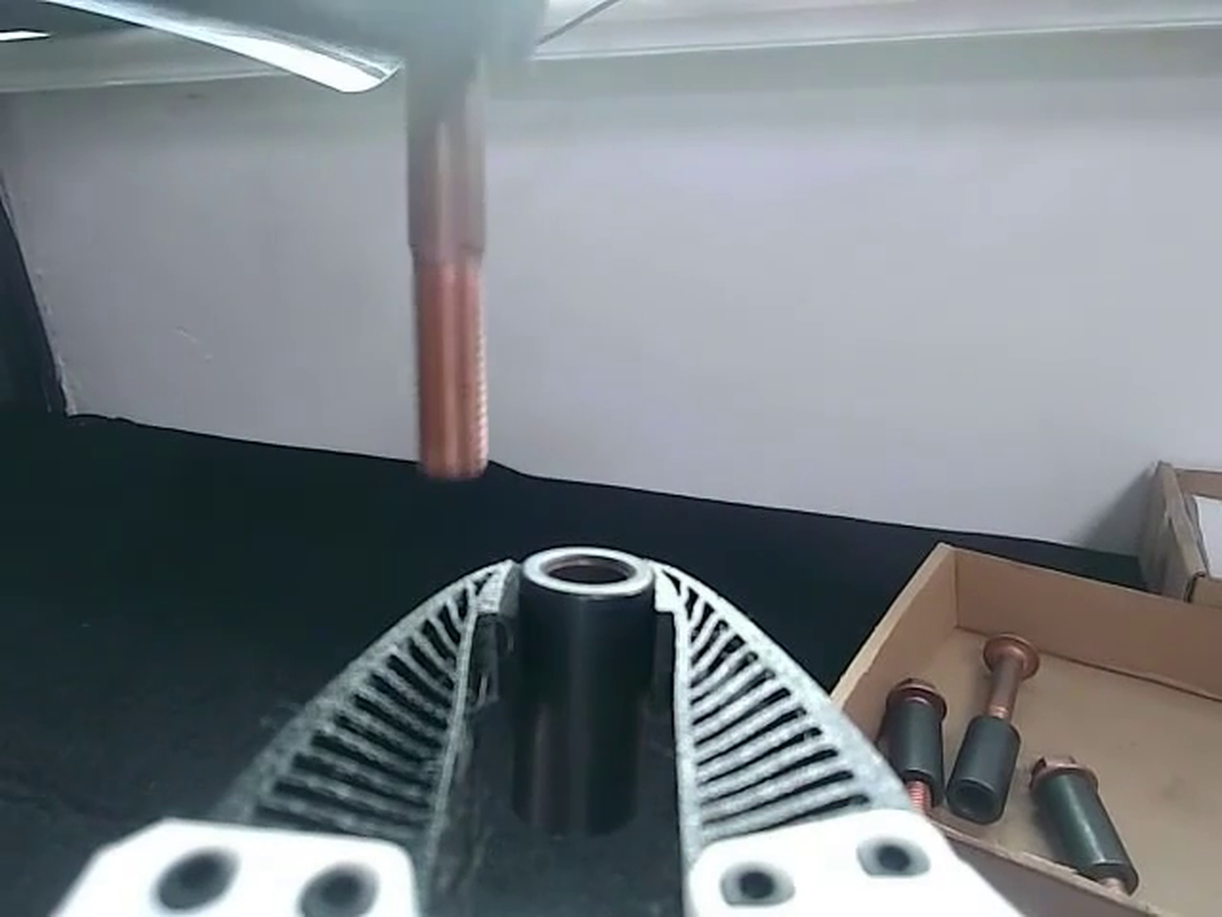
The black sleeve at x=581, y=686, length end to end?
approximately 40 mm

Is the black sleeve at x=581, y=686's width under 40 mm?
yes

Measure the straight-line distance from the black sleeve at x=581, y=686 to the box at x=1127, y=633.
approximately 316 mm

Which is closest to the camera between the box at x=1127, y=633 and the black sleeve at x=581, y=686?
the black sleeve

